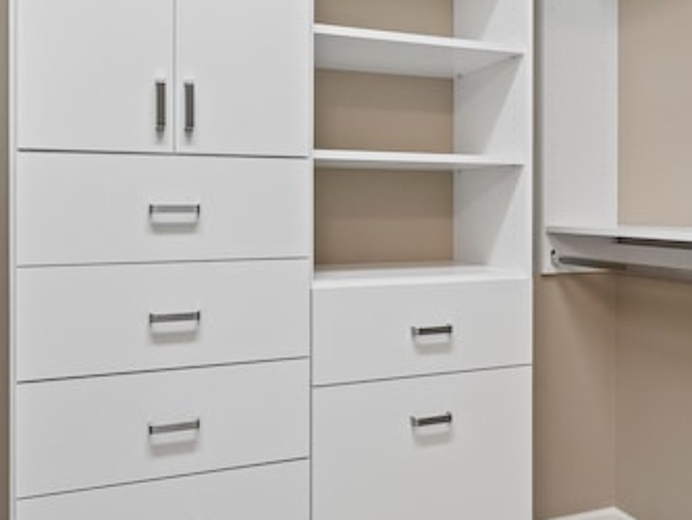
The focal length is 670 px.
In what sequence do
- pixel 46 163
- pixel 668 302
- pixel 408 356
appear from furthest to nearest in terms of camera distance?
pixel 668 302, pixel 408 356, pixel 46 163

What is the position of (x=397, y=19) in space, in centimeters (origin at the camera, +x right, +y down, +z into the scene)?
(17, -78, 210)

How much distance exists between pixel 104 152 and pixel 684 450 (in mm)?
1937

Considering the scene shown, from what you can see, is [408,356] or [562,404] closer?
[408,356]

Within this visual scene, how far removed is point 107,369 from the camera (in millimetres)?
1518

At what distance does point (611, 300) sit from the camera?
240 centimetres

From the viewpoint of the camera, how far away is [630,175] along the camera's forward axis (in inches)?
89.5

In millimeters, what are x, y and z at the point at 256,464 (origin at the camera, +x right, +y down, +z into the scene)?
(-202, 472, 1624)

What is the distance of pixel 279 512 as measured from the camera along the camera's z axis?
165 centimetres

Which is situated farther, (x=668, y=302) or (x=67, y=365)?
(x=668, y=302)

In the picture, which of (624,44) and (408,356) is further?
(624,44)

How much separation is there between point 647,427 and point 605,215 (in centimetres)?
75

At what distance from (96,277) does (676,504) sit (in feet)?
6.29

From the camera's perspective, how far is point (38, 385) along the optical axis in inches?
58.4

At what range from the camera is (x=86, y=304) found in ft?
4.91

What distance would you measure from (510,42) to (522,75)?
0.34 ft

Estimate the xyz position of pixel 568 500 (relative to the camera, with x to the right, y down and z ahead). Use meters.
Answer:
(0.80, 0.85, 2.41)

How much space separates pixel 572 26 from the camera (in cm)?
223

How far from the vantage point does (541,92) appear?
2.24 meters

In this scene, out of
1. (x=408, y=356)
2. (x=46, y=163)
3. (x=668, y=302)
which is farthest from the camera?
(x=668, y=302)

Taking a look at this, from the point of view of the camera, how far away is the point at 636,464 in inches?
92.5

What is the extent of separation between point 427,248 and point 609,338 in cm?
79

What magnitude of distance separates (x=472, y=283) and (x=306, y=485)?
2.13 ft
